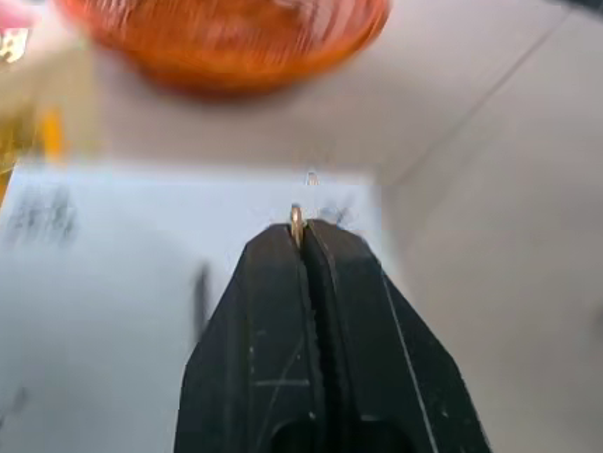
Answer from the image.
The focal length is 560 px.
Determine whether the gold coin seen at x=296, y=223 is positioned at a distance of less than 20 cm from the camera. Yes or no? Yes.
Of the two, the point at x=352, y=3 and the point at x=220, y=326, which is closest to the camera? Use a full sentence. Comparing how far the point at x=352, y=3 and the point at x=220, y=326 are from the camera, the nearer is the point at x=220, y=326.
Need to know if the point at x=448, y=383 is further from the camera than the point at x=334, y=161. Yes or no? No.
What is the depth value of the point at x=300, y=240 in cm? Roughly is fine. Use a full sentence. The distance between the lens and the point at x=300, y=240 is 9 cm.
Could you estimate how far the point at x=443, y=180 is from the camera in cm? Roughly is fine. Use a full sentence. From the lens, the point at x=443, y=180 is about 43 cm away.
